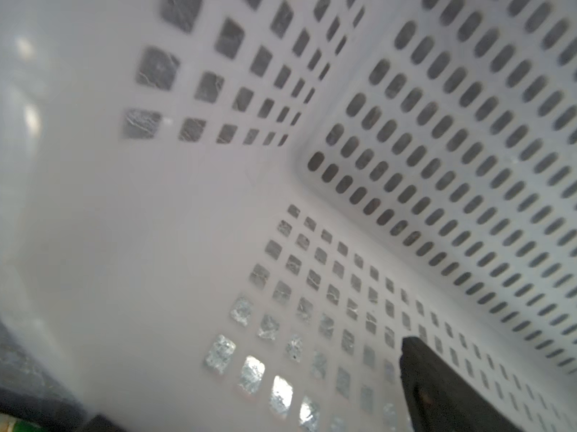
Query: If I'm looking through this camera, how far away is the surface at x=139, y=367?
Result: 6.6 centimeters
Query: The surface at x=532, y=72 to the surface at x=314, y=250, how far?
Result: 14.3 centimeters
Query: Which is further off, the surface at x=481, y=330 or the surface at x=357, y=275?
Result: the surface at x=481, y=330
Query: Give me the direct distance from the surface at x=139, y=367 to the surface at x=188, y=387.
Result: 1.5 centimeters
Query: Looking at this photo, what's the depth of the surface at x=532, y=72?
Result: 12.2 centimeters
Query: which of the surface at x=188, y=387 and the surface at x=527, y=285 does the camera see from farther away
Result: the surface at x=527, y=285
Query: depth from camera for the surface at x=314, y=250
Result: 13.6 centimeters
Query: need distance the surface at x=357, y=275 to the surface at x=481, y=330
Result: 11.2 centimeters
